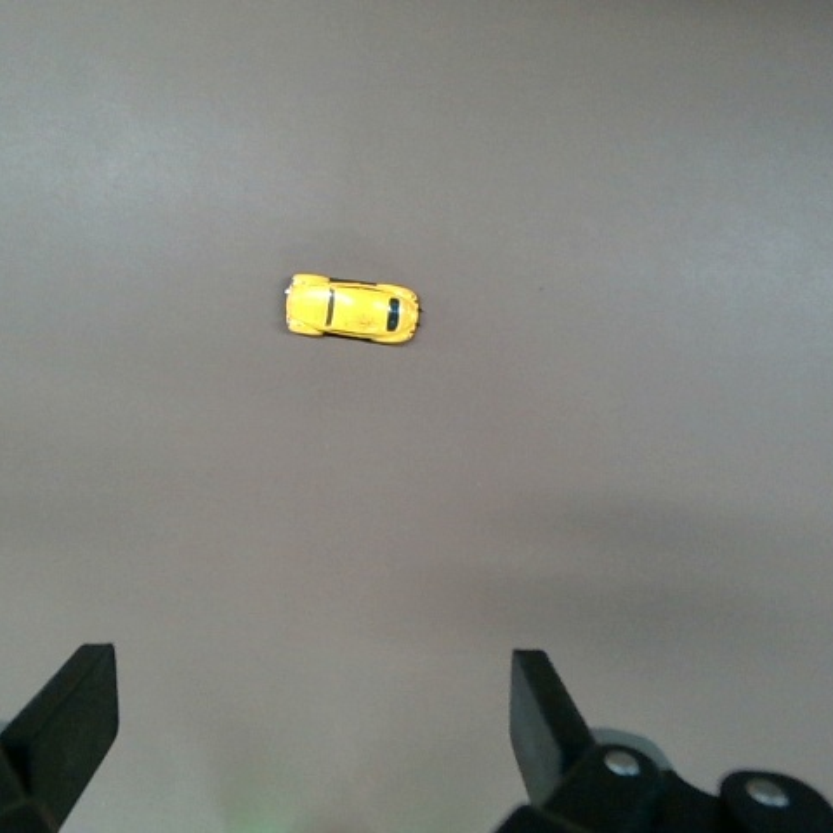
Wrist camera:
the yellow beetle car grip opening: 4 centimetres
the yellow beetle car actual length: 10 centimetres
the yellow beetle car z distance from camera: 52 centimetres
